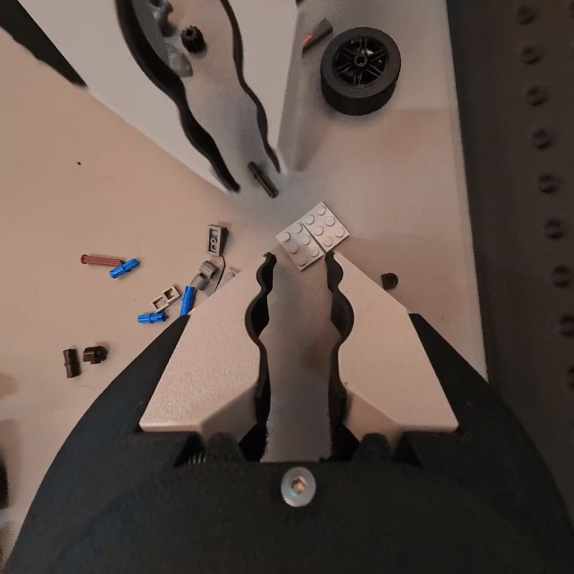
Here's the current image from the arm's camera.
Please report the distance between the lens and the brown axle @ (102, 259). About 17.2 cm.
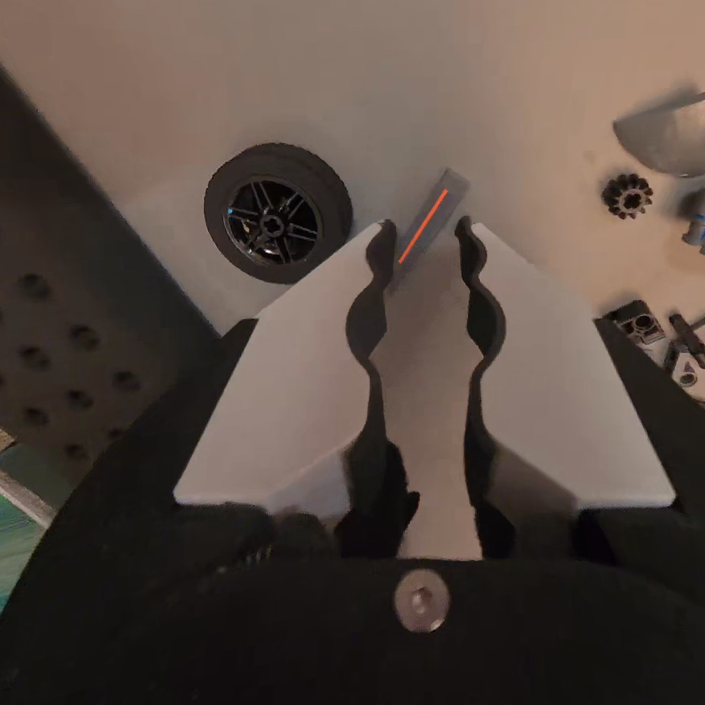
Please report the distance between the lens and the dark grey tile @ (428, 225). About 14.8 cm.
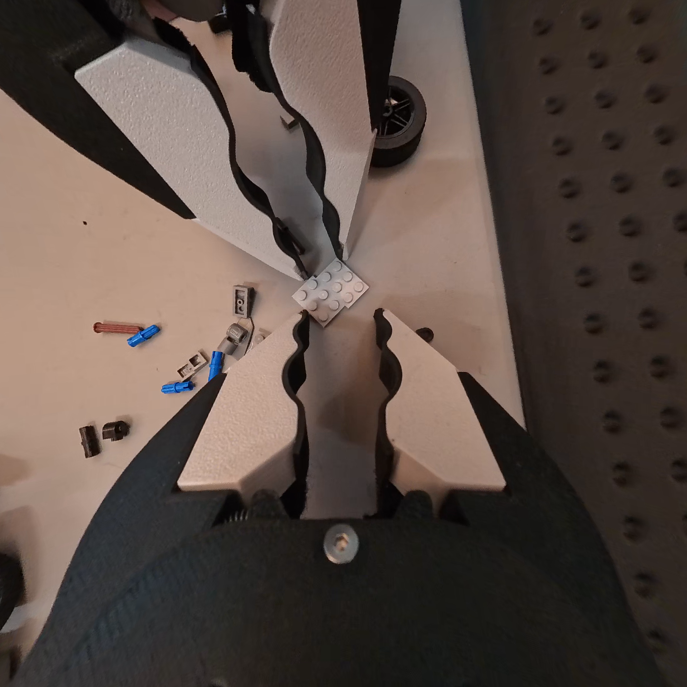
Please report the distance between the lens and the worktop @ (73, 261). About 16.3 cm.
